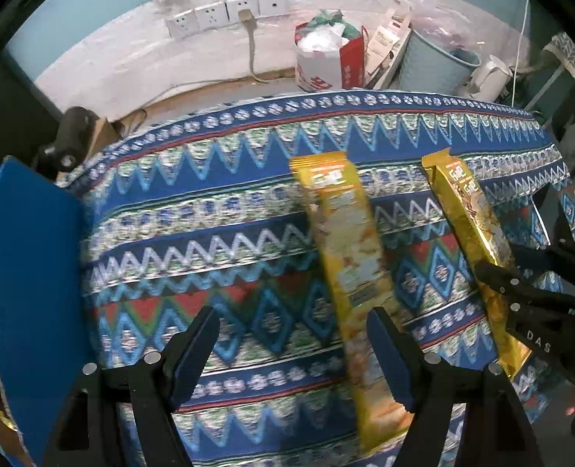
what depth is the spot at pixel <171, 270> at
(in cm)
The camera is 15cm from the spot at pixel <171, 270>.
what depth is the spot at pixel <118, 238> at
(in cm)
The camera is 15cm from the spot at pixel <118, 238>.
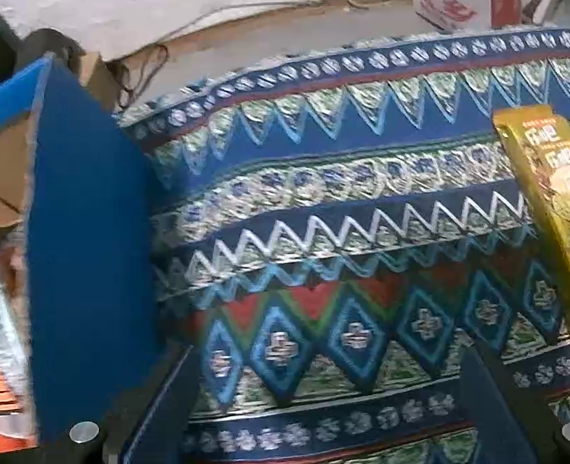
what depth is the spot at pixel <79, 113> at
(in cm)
The camera is 20cm from the spot at pixel <79, 113>.
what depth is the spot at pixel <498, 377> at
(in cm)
The camera is 8cm from the spot at pixel <498, 377>.
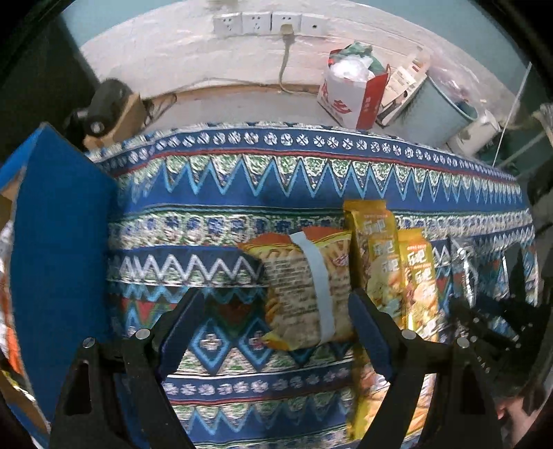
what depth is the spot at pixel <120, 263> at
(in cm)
The camera is 15cm from the spot at pixel <120, 263>.
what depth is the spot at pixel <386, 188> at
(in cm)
The camera is 18cm from the spot at pixel <386, 188>.
